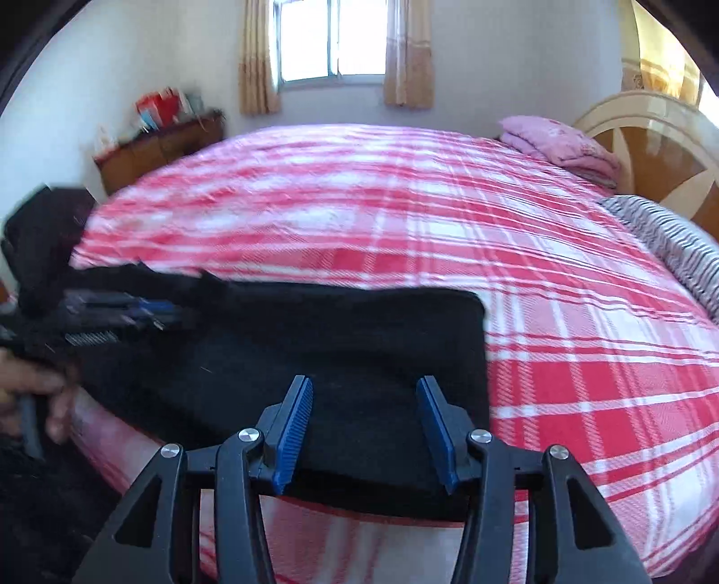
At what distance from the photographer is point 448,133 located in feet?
3.63

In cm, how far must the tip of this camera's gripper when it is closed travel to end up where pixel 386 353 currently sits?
3.0

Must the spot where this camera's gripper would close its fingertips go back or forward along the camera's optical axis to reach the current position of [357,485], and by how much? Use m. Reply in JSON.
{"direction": "back", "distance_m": 0.026}

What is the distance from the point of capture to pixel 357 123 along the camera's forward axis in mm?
1897

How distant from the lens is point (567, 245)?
30.7 centimetres

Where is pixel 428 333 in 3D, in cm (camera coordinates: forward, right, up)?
(16.0, 3.9, -1.4)

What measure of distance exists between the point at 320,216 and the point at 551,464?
35.5 centimetres

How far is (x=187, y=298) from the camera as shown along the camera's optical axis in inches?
8.26

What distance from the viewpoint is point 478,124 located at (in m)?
1.67

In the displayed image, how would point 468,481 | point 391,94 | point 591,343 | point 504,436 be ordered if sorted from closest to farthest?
point 468,481 < point 504,436 < point 591,343 < point 391,94

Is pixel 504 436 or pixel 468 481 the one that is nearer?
pixel 468 481

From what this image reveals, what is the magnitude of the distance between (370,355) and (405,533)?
9.8 centimetres

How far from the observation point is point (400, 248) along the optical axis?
0.895ft

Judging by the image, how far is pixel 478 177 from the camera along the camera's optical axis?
0.52 m

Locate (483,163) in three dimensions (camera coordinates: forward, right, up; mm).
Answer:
(630, 334, 402)

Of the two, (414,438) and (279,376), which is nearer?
(414,438)

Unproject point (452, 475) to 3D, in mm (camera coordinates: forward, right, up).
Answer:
(64, 25, -46)

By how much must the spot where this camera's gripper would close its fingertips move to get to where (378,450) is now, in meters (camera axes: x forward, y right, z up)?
(-0.016, 0.006, -0.027)

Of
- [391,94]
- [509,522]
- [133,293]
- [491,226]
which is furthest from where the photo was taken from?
[391,94]

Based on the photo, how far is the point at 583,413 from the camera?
4.38 inches

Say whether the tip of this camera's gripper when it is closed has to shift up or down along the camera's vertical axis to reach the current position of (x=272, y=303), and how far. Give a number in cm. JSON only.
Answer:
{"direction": "up", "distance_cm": 4.1}

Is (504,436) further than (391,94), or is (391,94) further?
(391,94)

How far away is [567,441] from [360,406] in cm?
11.5

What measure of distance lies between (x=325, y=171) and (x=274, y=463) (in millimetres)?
558

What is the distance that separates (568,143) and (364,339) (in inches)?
45.04

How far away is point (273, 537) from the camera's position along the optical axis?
0.313ft

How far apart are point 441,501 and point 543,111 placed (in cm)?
253.6
